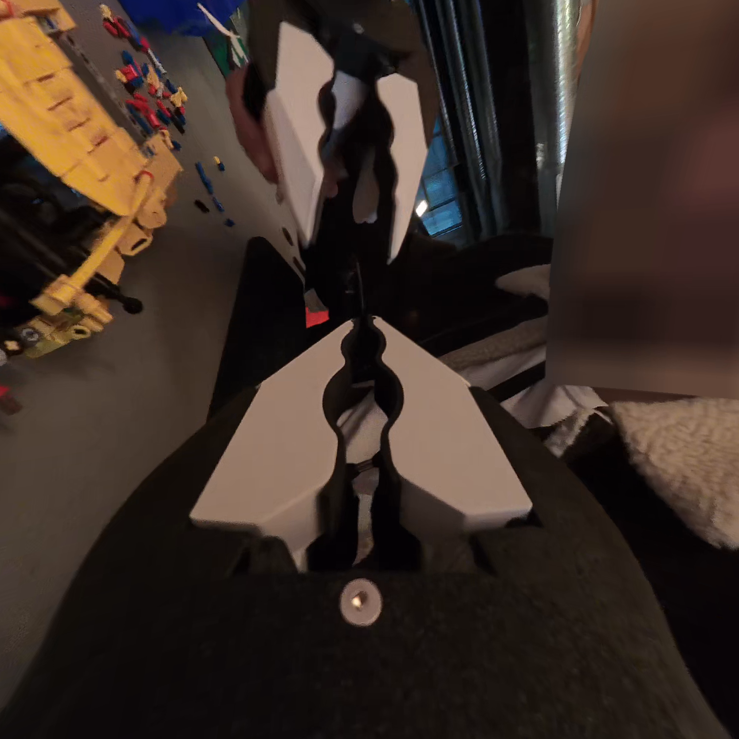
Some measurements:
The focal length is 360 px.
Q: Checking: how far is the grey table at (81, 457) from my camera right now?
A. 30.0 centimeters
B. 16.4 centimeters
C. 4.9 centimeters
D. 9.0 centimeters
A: B
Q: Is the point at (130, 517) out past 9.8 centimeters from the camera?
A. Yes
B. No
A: B
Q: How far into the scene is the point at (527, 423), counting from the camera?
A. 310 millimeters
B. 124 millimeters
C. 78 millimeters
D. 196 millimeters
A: A
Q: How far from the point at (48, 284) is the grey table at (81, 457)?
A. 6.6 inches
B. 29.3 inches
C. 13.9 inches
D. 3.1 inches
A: D
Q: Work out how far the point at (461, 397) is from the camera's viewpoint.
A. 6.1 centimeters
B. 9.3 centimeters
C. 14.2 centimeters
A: B
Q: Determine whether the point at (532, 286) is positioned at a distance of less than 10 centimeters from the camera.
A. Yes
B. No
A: B
